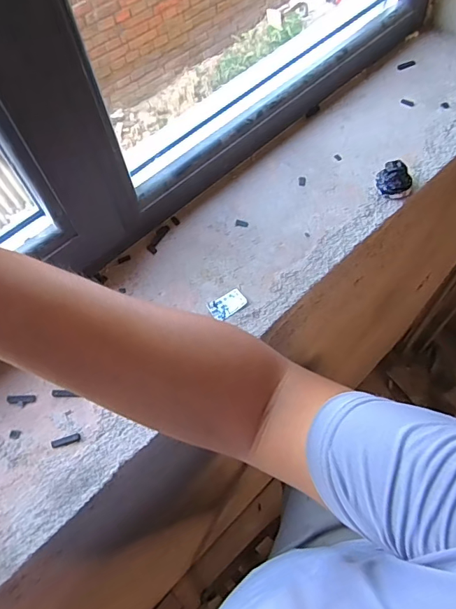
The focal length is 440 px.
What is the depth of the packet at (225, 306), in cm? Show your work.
Opposite edges: (211, 315), (242, 294)
Physical size ≈ 5.1 cm
Size in pixels = √((242 - 211)² + (315 - 294)²) = 37 px
Depth = focal length × physical size / size in pixels = 440 × 5.1 / 37 = 60.6 cm
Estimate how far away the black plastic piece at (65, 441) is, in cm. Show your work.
Opposite edges: (51, 446), (81, 436)
Physical size ≈ 3.7 cm
Size in pixels = √((81 - 51)² + (446 - 436)²) = 32 px
Depth = focal length × physical size / size in pixels = 440 × 3.7 / 32 = 50.9 cm
